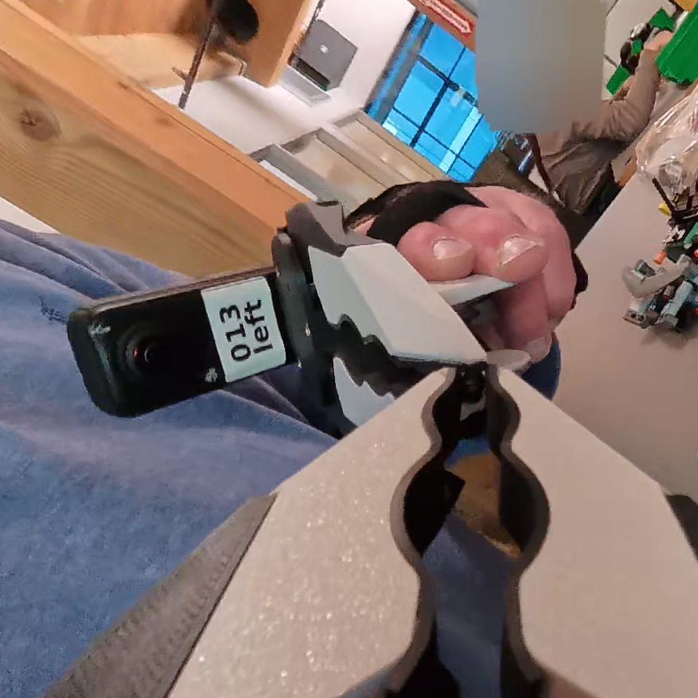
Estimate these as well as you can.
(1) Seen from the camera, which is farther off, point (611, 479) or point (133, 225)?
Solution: Point (133, 225) is further away.
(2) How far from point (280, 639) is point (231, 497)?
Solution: I'd say 0.269 m.
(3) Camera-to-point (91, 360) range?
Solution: Roughly 0.260 m from the viewpoint.
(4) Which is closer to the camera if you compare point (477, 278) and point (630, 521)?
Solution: point (630, 521)
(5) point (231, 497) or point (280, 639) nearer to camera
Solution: Point (280, 639) is closer to the camera.
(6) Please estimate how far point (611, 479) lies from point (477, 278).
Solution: Approximately 0.117 m.
